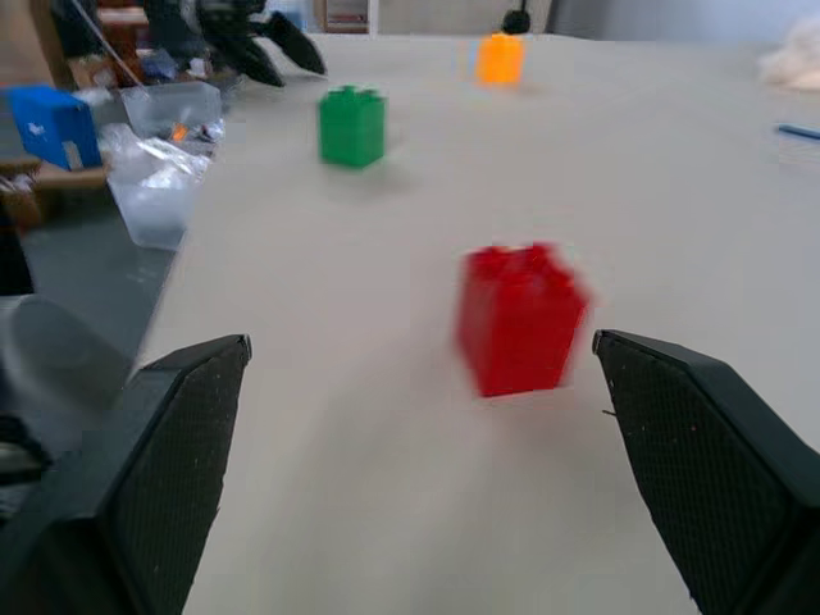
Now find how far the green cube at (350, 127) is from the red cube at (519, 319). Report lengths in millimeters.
199 mm

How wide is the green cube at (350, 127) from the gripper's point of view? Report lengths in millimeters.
42 mm

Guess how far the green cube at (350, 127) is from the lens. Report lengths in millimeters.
299 mm

